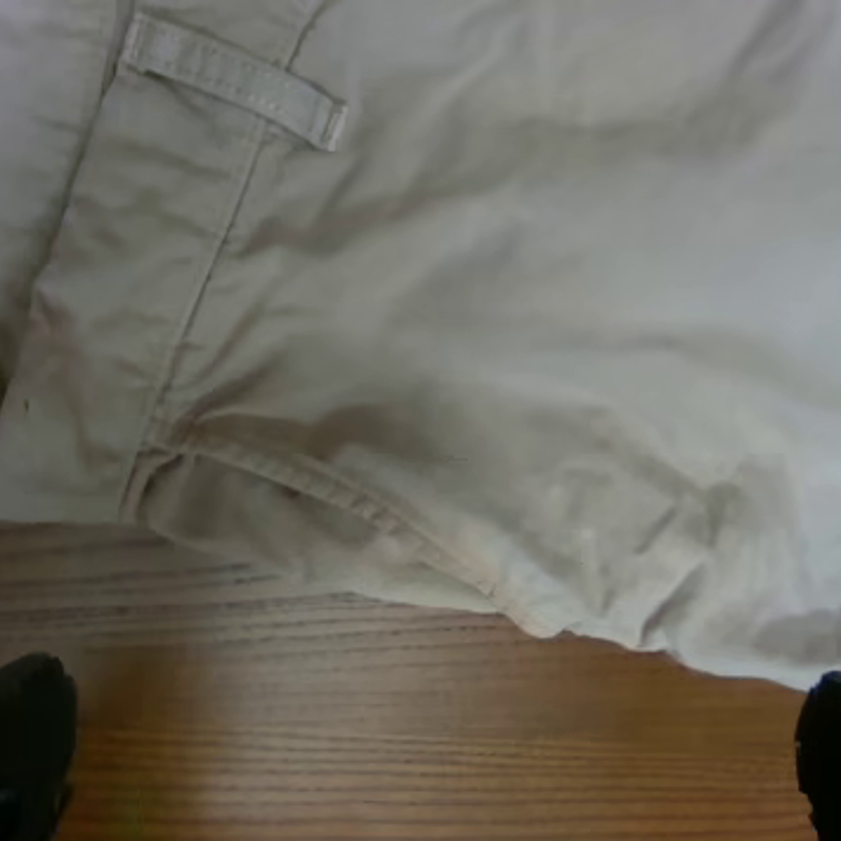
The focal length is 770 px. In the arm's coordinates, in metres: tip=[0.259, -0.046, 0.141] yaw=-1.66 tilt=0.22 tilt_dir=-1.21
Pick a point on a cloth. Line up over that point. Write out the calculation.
Cloth: pixel (620, 320)
Where the gripper would land: (347, 377)
Gap right in the picture ≈ 0.081 m
Gap up in the picture ≈ 0.015 m
Picture right, in the arm's axes = (cos(yaw), sin(yaw)) = (cos(-1.66), sin(-1.66)) = (-0.089, -0.996)
Picture up, in the arm's axes = (-sin(yaw), cos(yaw)) = (0.996, -0.089)
Move = gap right × picture right + gap up × picture up = 0.081 × (-0.089, -0.996) + 0.015 × (0.996, -0.089) = (0.008, -0.082) m
Target = tip + move = (0.259, -0.046) + (0.008, -0.082) = (0.267, -0.128) m
Length of the move = √(0.008² + (-0.082)²) = 0.082 m
Already lined up (within 0.02 m)? 0.082 ≥ 0.02, so no
